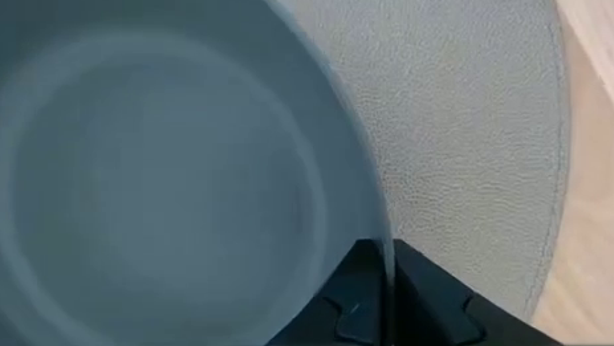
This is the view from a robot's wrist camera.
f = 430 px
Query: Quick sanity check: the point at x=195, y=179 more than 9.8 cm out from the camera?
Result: Yes.
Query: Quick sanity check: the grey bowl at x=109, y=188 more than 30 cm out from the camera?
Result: No.
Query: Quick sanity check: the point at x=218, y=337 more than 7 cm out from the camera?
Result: Yes.
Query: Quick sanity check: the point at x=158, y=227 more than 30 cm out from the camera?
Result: No.
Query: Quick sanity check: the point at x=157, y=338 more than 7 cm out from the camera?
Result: Yes.
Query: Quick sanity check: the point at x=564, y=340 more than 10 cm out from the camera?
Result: Yes.
